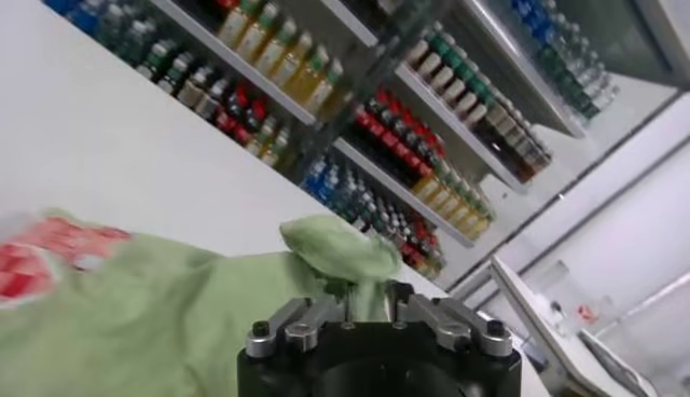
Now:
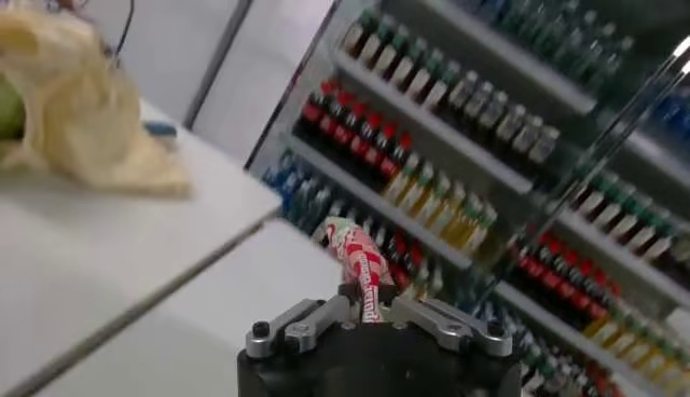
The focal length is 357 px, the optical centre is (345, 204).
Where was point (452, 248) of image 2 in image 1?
[296, 102]
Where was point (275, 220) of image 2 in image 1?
out of view
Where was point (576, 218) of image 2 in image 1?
[414, 77]
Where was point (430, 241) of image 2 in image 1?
[274, 94]
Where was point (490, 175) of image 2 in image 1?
[345, 33]
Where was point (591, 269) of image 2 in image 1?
[422, 129]
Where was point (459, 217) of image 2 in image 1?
[305, 69]
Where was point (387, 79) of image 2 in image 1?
out of view
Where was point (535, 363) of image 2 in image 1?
[370, 218]
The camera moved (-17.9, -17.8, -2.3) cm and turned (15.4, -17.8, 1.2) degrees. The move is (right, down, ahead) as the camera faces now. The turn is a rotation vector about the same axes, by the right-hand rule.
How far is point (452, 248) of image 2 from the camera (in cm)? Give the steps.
Match in image 1: (296, 102)
Lens distortion: small
Corrected for the turn = (296, 102) rotated by (-15.4, 17.8, -1.2) degrees = (407, 201)
Parallax in y = 201 - 248 = -47 px
Pixels from centre = 201 - 204 = -3 px
Depth = (focal length · move down - pixels from centre · move ahead) / parallax = (357 · (-17.8) - (-3) · (-2.3)) / (-47) = (-6354.6 - 6.9) / (-47) = -6361.5 / (-47) = 135.4 cm
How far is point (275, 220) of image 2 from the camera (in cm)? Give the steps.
Match in image 1: out of view, so can't triangulate
Depth ≈ 59.2 cm
